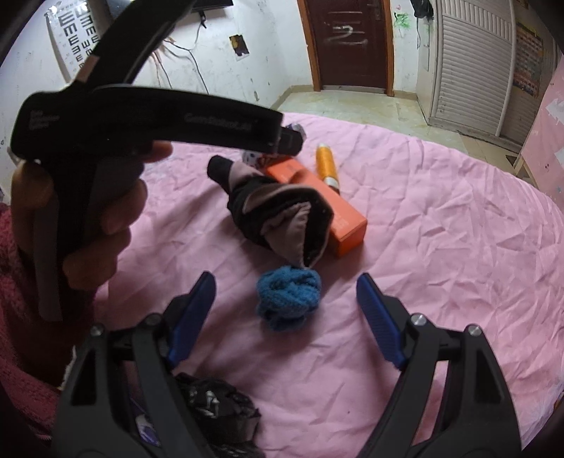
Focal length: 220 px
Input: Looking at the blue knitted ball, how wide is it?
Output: ~32 millimetres
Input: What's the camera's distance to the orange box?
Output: ~127 millimetres
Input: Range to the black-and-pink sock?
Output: ~114 millimetres
